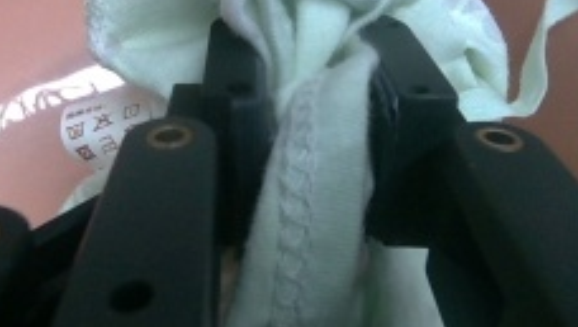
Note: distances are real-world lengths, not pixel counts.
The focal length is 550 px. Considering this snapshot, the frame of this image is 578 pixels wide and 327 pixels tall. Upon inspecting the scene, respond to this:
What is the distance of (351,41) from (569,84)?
0.255 feet

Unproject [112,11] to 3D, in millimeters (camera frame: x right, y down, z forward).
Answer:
(-38, -33, 113)

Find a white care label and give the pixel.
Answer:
(100,122)

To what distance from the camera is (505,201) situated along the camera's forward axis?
0.070m

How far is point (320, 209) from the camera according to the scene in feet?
0.273

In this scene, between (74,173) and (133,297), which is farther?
(74,173)

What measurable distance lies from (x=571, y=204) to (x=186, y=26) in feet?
0.266

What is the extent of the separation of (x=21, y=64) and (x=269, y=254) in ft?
0.378

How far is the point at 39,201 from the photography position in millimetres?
159

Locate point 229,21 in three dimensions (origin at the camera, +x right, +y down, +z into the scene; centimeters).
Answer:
(-1.1, -2.5, 9.6)

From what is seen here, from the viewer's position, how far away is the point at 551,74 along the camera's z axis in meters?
0.149

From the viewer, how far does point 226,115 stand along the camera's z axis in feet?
0.274

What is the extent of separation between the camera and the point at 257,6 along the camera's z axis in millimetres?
96

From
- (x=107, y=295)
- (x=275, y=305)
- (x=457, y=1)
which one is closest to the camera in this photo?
(x=107, y=295)

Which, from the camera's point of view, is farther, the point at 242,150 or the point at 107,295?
the point at 242,150

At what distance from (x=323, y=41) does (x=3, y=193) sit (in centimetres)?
11.1

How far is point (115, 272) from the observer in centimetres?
5.7

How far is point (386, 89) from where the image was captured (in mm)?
87
